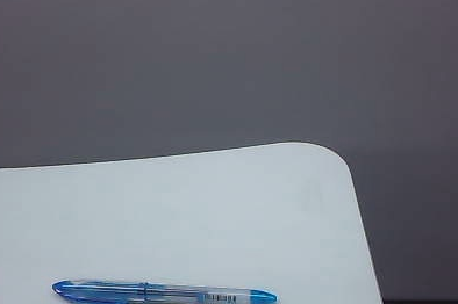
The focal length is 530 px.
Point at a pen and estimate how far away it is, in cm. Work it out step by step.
Location: (165, 296)
Endpoints: (55, 292), (278, 298)
Size in pixels = sqrt((278 - 55)^2 + (298 - 292)^2) = 223 px
Actual size ≈ 15.2 cm
Depth = focal length * actual size / size in pixels = 530 * 15.2 / 223 = 36.1 cm
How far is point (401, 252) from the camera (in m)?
1.018
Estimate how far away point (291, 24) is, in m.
0.748
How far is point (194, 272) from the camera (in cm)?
37.4
